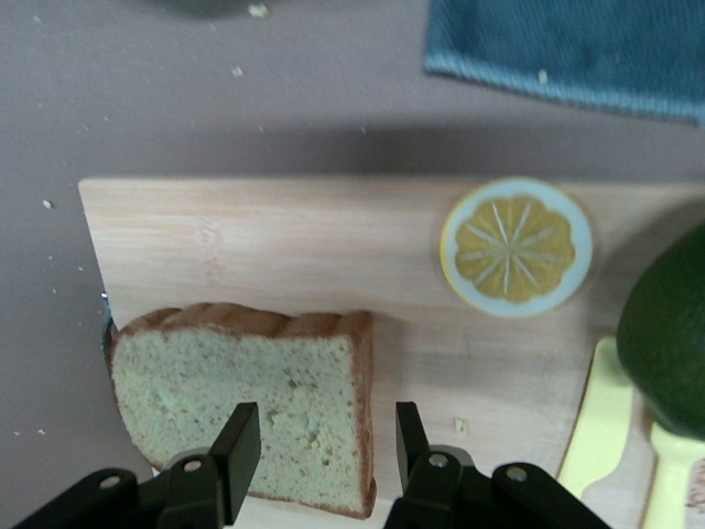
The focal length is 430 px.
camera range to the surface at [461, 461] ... 0.115 meters
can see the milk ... NO
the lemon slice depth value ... 0.172 meters
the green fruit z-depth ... 0.129 meters
